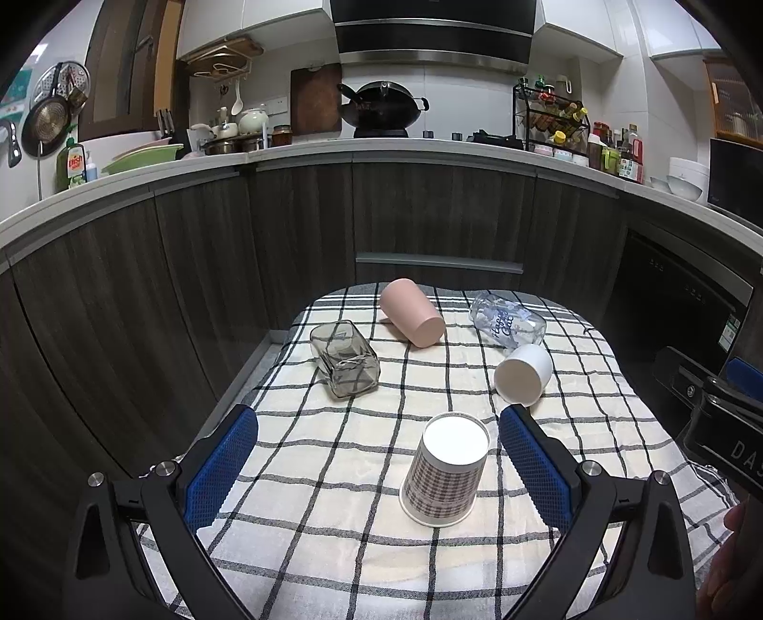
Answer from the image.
Prompt: If you scatter-plot the objects' pixel coordinates on matplotlib's default y-up axes without inverting them, which of the pink cup @ (406,306) or the patterned paper cup @ (438,491) is plotted lower?
Response: The pink cup.

Prompt: If the photo is rotated 90 degrees clockwise, which ends up farther left: the pink cup @ (406,306) or the patterned paper cup @ (438,491)?
Response: The patterned paper cup.

Prompt: Suppose a radar at the camera lens pinged once. Would the echo off the pink cup @ (406,306) arrive after the echo off the patterned paper cup @ (438,491)?
Response: Yes.

